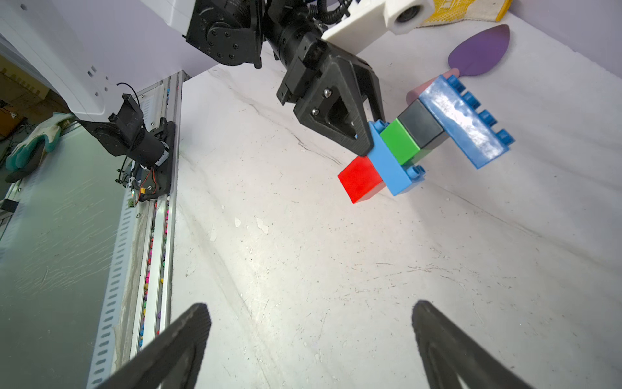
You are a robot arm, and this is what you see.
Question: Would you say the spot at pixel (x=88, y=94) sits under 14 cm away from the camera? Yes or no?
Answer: no

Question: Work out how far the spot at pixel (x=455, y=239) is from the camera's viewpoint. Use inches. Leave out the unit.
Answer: 10.6

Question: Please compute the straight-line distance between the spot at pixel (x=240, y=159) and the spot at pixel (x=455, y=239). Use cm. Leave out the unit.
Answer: 37.1

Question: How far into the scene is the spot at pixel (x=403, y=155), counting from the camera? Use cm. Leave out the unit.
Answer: 18.0

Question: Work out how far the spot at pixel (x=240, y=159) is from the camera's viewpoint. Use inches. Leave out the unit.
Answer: 17.0

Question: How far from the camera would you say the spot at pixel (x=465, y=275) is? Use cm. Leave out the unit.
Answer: 25.2

